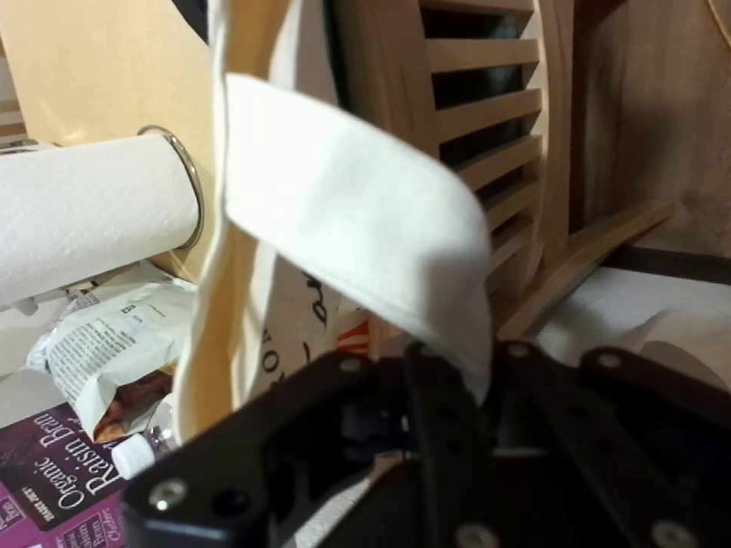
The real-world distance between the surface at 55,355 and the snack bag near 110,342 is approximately 6.4 cm.
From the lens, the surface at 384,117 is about 30.7 cm away.
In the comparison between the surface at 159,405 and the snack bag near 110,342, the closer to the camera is the surface at 159,405.
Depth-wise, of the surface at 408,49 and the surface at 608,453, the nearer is the surface at 608,453.
